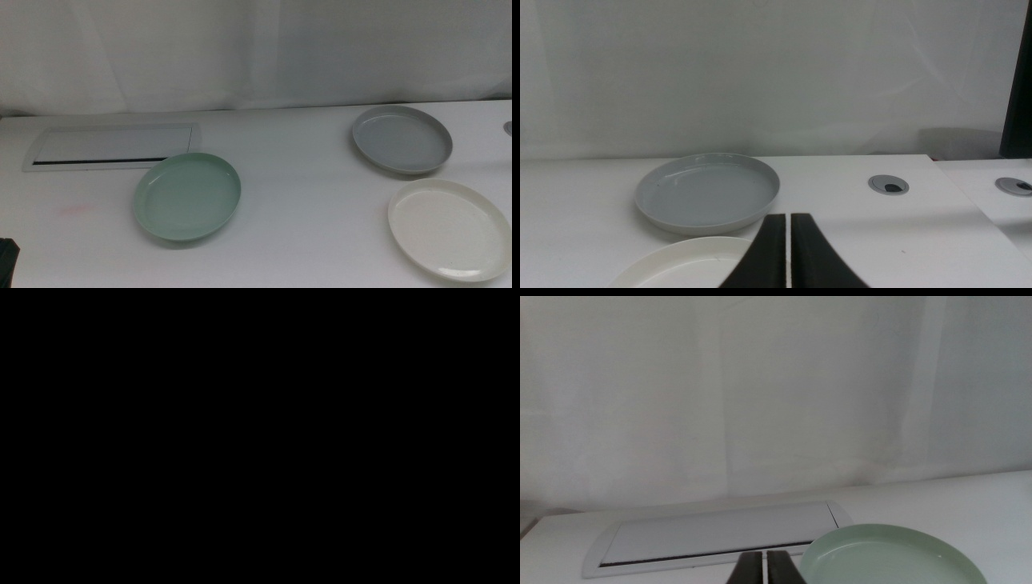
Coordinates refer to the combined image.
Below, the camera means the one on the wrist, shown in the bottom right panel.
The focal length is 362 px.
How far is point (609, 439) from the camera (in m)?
0.537
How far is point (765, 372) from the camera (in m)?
0.517
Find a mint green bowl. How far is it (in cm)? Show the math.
Position in the image: (890, 555)
Edges: (804, 554), (963, 554)
Apparent size = 963 − 804 = 159 px
Real size ≈ 17.5 cm
Distance = focal length × real size ÷ apparent size = 362 × 17.5 ÷ 159 = 39.8 cm
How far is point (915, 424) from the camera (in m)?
0.582
